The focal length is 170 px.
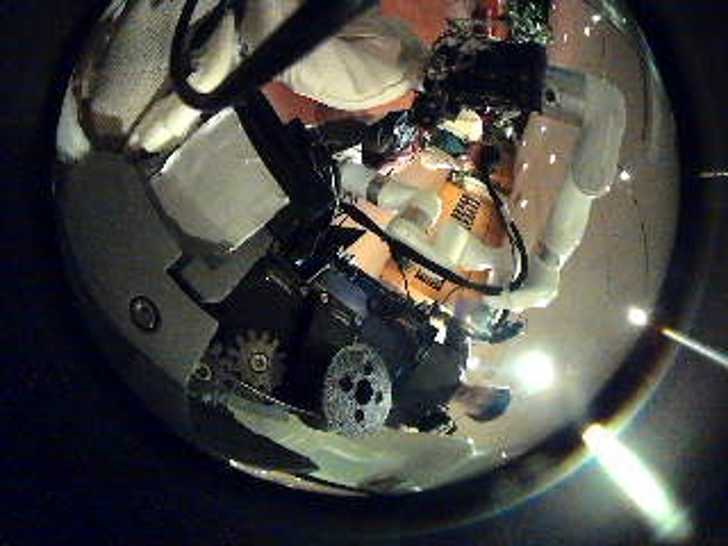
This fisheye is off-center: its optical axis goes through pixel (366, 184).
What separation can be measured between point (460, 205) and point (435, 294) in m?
3.054

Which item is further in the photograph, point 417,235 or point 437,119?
point 417,235

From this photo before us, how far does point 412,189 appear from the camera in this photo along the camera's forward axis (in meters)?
0.447

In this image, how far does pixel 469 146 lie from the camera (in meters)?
1.099

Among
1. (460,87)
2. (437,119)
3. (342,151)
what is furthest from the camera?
(342,151)

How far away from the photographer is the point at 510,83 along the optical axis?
147mm

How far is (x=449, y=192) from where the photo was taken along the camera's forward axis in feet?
18.913

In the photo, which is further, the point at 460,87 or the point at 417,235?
the point at 417,235

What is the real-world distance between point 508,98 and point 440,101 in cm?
11.6

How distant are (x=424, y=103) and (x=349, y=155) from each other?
1.018 ft

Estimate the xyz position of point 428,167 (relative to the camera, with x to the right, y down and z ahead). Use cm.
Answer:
(48.5, -13.3, 129.8)

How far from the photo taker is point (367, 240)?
2.865m

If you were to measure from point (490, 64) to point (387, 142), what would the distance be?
77.6cm

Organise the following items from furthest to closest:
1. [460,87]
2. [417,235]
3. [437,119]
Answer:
1. [417,235]
2. [437,119]
3. [460,87]

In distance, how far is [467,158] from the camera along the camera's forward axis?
109.0 centimetres

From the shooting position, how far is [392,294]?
69.7 centimetres

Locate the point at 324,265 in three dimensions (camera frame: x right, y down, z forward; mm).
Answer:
(-102, 195, 386)

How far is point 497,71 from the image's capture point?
15.1 cm

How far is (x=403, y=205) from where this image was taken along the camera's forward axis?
0.444 metres

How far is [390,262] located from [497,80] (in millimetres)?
4974

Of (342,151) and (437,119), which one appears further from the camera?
(342,151)

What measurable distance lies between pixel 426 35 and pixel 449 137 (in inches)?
30.18

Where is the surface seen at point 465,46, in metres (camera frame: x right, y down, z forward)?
(0.126, -0.176, 0.161)
